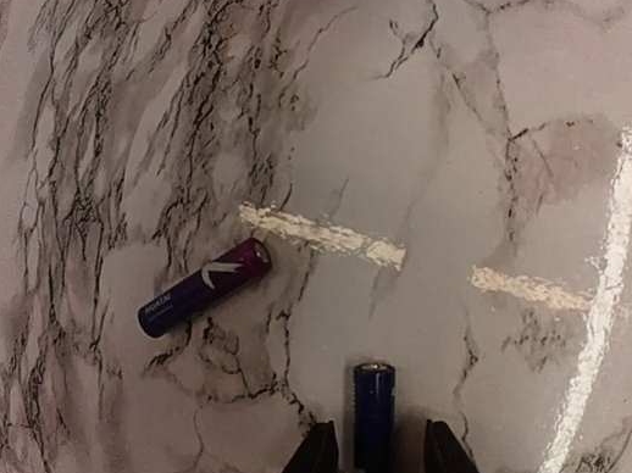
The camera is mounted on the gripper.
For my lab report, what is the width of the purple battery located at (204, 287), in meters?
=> 0.010 meters
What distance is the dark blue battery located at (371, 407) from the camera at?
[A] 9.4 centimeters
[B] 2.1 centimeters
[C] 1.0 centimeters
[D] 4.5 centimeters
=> [A]
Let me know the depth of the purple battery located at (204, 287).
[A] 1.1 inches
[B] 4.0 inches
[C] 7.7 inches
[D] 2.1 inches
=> [B]
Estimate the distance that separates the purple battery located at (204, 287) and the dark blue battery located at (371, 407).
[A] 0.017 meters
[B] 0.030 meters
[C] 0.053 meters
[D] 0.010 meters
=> [C]
